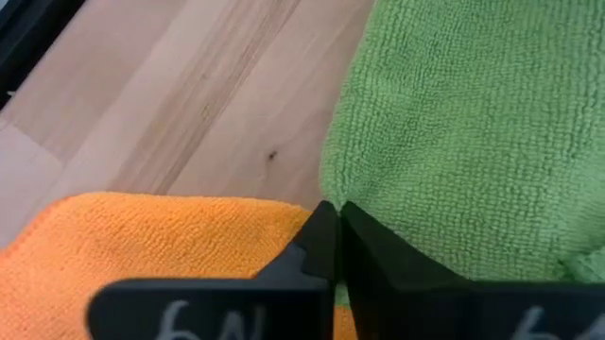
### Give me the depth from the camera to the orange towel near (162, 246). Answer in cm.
12

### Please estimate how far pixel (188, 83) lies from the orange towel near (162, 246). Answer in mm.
72

